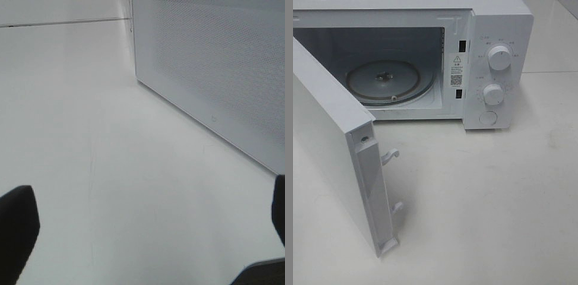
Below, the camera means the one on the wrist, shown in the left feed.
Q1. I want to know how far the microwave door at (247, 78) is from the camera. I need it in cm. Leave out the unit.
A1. 33.8

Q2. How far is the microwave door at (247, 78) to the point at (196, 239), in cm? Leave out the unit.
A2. 20.1

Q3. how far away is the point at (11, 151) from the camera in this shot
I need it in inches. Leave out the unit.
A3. 18.0

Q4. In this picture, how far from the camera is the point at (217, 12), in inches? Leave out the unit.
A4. 12.6

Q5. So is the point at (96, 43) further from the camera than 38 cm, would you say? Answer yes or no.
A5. Yes

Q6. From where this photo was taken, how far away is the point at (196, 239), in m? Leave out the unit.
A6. 0.357

